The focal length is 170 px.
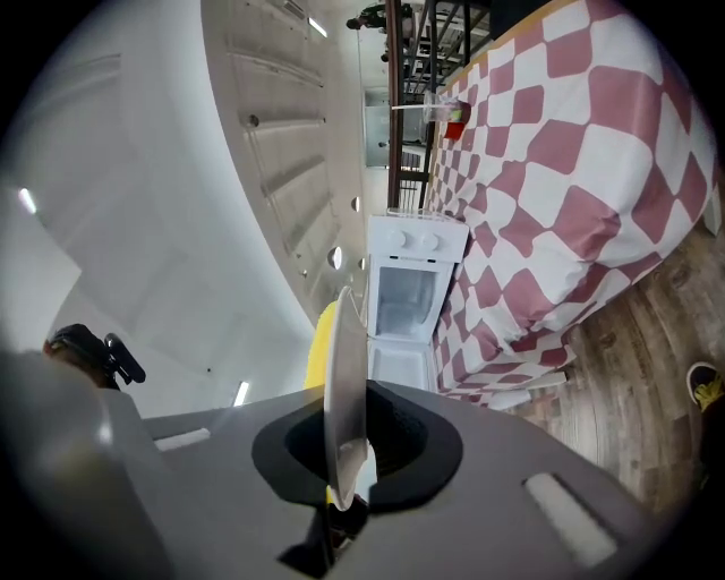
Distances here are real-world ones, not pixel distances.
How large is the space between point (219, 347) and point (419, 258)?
344.2cm

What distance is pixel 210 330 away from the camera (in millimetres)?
2244

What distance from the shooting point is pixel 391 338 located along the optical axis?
2.038ft

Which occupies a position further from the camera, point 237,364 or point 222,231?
point 237,364

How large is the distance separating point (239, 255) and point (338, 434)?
7.154 feet

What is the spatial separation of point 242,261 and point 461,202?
2.148 metres

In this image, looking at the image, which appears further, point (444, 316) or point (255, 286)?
point (255, 286)

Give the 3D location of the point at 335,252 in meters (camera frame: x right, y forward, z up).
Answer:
(-0.558, 3.462, 0.871)

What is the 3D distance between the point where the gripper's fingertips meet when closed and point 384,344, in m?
0.523

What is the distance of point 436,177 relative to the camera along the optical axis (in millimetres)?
700

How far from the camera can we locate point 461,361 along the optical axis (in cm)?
37.7

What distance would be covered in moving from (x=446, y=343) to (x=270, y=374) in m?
3.375

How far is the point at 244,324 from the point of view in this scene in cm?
294.3

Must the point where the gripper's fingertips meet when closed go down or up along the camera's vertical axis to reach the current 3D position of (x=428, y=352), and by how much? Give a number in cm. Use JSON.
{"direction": "down", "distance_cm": 15.9}

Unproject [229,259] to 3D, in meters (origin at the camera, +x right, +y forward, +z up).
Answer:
(-1.608, 1.739, 0.411)

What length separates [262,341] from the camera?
10.073 ft

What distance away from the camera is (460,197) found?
0.431 m

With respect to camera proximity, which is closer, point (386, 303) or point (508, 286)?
point (508, 286)

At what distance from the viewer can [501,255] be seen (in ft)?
0.830

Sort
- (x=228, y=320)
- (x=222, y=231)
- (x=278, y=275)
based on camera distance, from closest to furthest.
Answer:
(x=222, y=231) → (x=278, y=275) → (x=228, y=320)

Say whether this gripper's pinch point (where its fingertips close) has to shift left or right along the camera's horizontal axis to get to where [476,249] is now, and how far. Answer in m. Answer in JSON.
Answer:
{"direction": "right", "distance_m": 0.271}

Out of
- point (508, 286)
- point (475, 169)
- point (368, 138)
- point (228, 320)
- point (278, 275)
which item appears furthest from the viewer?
point (368, 138)

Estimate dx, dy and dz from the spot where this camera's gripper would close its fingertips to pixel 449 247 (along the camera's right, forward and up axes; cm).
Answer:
(22.1, 28.3, 16.8)

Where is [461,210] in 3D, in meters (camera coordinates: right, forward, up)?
(0.288, 0.428, 0.244)

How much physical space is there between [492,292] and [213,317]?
3.443 m

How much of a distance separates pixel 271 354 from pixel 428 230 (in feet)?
11.655

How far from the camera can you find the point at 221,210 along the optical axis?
1229mm
